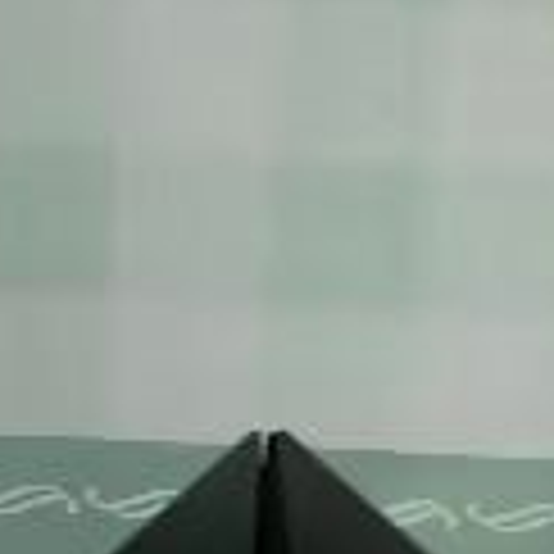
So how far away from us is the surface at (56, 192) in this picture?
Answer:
10.9 inches
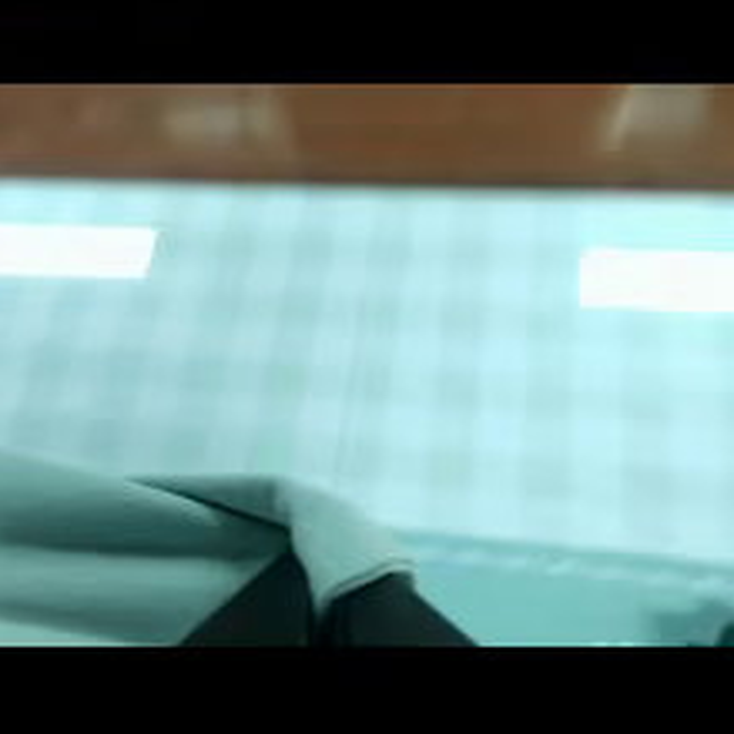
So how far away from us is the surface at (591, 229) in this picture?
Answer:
28.7 inches
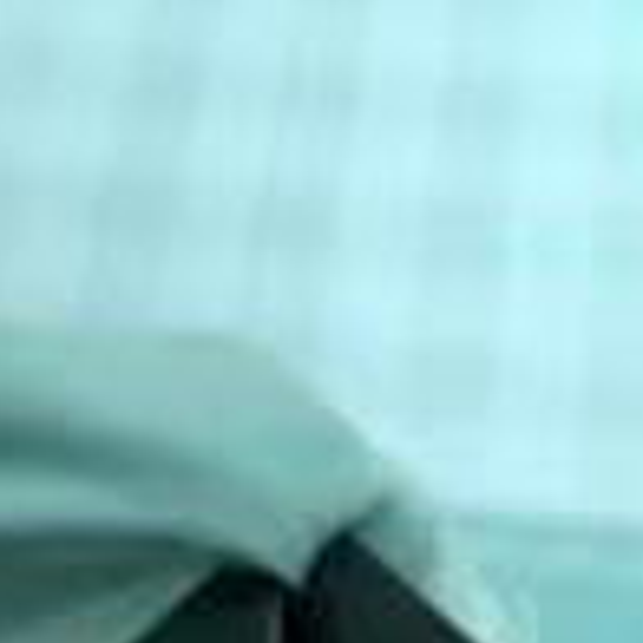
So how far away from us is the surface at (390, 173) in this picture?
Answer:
28.2 inches
